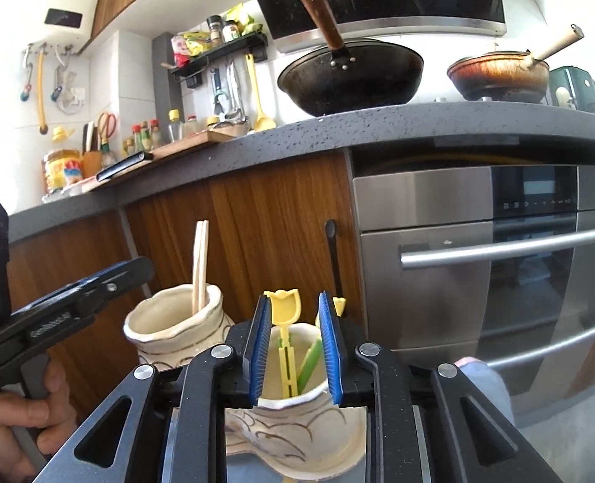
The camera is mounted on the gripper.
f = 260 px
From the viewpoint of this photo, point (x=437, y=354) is 373 millimeters away.
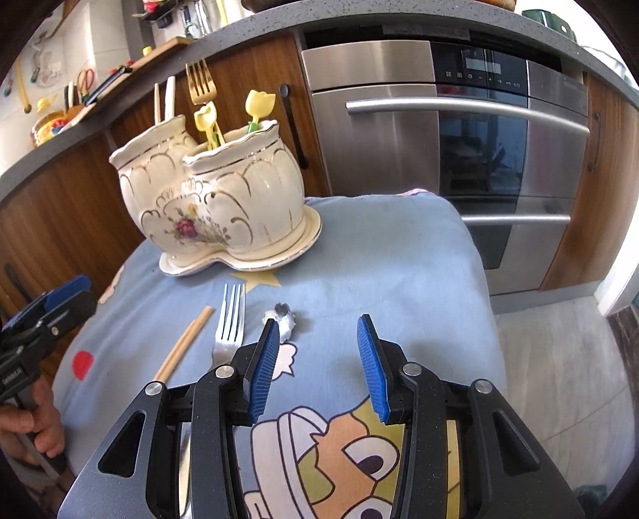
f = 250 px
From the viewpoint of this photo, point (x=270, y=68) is 290 millimeters away.
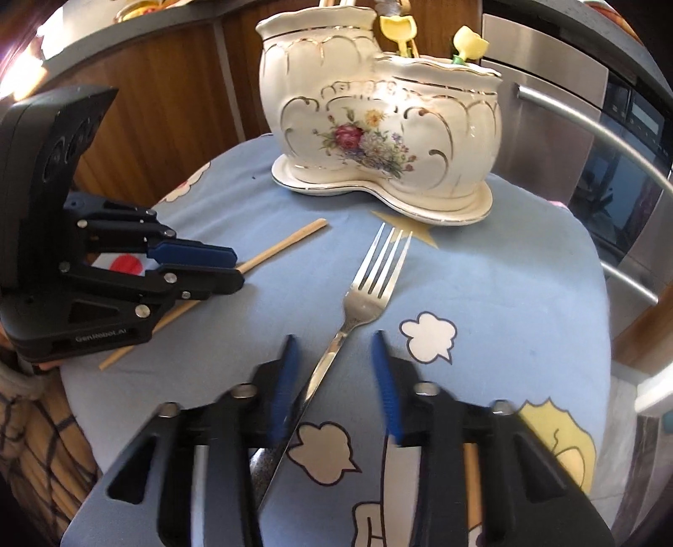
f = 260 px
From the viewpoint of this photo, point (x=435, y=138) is 115 millimeters away.
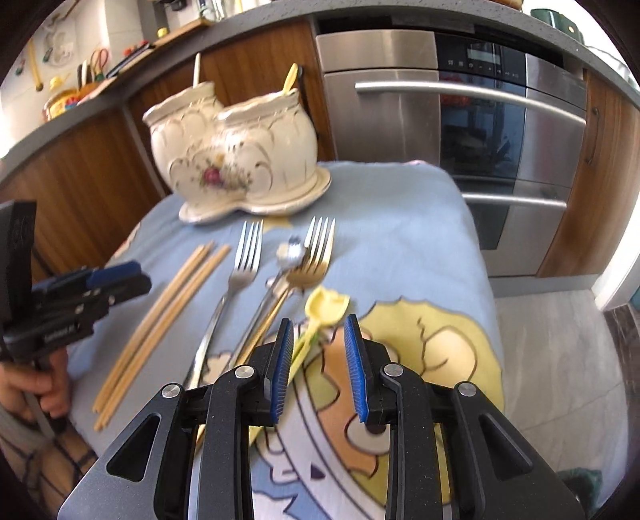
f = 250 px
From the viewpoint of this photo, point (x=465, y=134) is 356 millimeters away.
